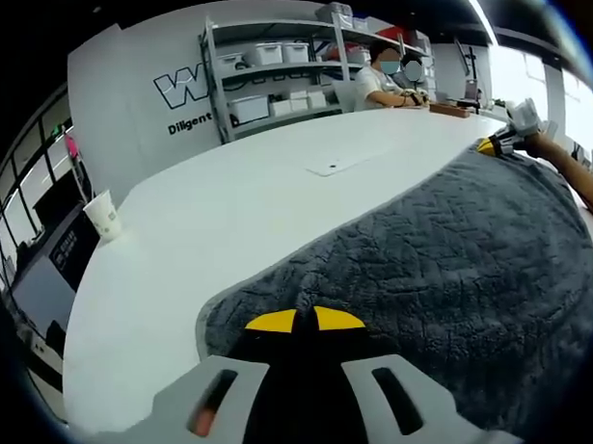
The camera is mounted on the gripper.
nearer item, point (335, 180) vs point (225, 325): Point (225, 325).
viewer distance to point (294, 319): 9 cm.
measured depth of point (160, 161): 190 cm.
